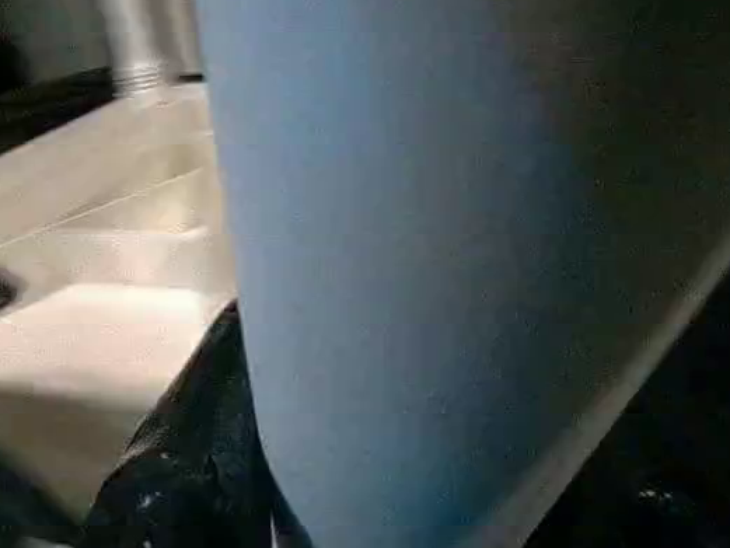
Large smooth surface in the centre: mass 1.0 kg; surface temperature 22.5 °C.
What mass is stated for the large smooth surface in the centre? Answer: The stated mass is 1.0 kg.
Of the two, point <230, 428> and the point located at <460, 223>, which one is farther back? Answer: point <230, 428>
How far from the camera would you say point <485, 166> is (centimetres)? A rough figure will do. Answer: 4 cm
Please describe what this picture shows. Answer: The picture is a dim, blurry close-up of a large, smooth, bluish-grey surface, with pale, brightly lit surfaces to its left and dark shapes along the lower edge.
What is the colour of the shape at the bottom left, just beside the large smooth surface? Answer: It is black.
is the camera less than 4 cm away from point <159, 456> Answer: nope
